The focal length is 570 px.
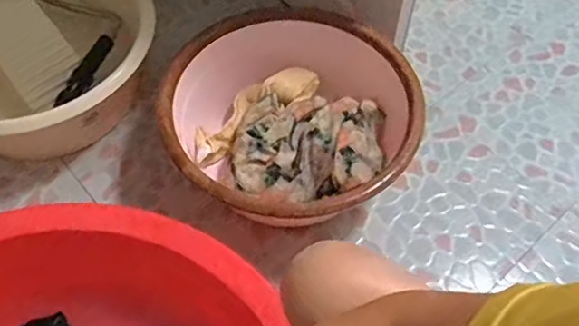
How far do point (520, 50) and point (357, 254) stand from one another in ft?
2.963

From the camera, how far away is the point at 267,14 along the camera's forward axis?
96.4 centimetres

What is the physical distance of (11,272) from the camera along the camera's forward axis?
30.30 inches

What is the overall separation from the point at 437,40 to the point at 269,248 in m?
0.578

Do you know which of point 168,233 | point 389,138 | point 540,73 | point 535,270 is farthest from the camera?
point 540,73

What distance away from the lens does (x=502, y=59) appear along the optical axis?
1178mm

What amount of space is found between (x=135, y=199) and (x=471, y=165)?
0.598 metres

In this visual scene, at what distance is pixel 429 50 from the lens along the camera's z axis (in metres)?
1.193

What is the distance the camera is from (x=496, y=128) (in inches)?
42.11

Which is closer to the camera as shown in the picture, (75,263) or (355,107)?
(75,263)

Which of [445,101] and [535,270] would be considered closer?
[535,270]

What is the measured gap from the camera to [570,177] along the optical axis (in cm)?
102.3

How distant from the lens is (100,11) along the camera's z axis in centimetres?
105.7

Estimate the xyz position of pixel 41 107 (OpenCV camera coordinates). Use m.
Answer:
(-0.442, -0.099, 0.992)

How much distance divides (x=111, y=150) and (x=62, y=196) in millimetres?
114

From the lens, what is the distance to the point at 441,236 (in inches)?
37.25

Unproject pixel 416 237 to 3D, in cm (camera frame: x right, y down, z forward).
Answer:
(20.8, 12.2, 94.0)

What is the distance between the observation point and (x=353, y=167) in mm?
895

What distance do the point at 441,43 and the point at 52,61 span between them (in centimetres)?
77.7

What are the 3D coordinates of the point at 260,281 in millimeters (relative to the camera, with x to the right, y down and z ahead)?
(-36, 147, 704)

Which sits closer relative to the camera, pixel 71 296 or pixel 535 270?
pixel 71 296

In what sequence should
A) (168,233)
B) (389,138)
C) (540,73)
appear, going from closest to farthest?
(168,233)
(389,138)
(540,73)
